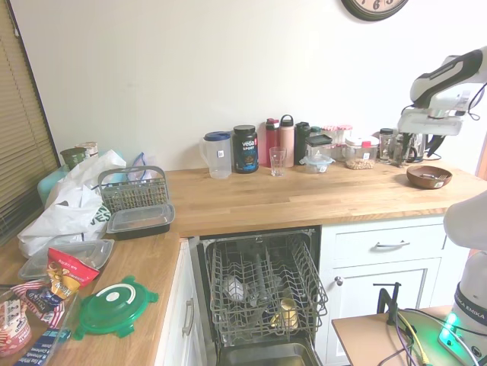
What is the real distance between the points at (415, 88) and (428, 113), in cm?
16.8
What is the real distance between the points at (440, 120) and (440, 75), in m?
0.275
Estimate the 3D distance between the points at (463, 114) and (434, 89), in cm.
25.5
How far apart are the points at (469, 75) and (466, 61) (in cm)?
3.3
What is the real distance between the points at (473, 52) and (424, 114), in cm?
32.7
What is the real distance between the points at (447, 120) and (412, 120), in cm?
10.9
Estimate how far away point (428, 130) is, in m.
1.036
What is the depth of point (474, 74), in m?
0.694
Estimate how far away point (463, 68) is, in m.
0.707
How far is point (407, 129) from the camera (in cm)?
104.5
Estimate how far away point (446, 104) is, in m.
0.864
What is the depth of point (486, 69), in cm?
67.1
